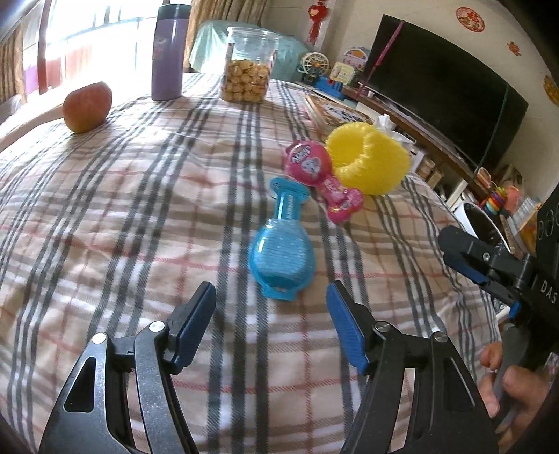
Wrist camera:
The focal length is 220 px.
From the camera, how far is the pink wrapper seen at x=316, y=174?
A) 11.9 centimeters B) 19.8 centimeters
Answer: B
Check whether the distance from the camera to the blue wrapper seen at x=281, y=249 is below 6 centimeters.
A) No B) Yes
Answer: A
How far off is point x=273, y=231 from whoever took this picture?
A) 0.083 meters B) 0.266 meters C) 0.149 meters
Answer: C
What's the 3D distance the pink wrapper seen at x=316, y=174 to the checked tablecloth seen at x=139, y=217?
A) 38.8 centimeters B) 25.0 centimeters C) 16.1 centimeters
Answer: C
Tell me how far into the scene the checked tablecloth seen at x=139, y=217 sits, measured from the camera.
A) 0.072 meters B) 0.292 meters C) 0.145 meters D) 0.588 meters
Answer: C
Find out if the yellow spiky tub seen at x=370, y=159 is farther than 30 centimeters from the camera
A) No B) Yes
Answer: A
